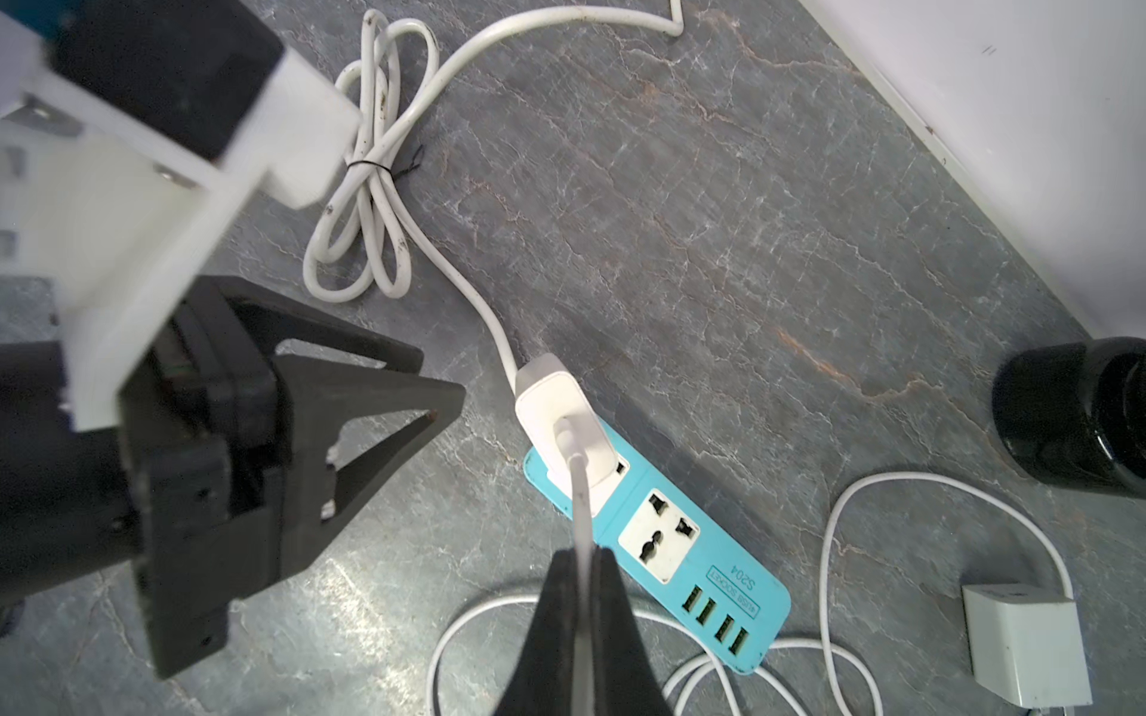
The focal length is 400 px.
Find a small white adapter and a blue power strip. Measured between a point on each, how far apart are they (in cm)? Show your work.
Small white adapter: pixel (1024, 635), depth ≈ 22.5 cm
Blue power strip: pixel (722, 595), depth ≈ 20.7 cm
Offset in the image plane ≈ 17.9 cm
Depth offset = 22.5 - 20.7 = 1.8 cm
Distance = sqrt(offset in the image plane^2 + depth offset^2) = sqrt(17.9^2 + 1.8^2) = 18.0 cm
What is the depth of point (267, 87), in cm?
8.2
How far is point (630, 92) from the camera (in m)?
0.28
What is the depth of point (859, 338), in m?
0.27
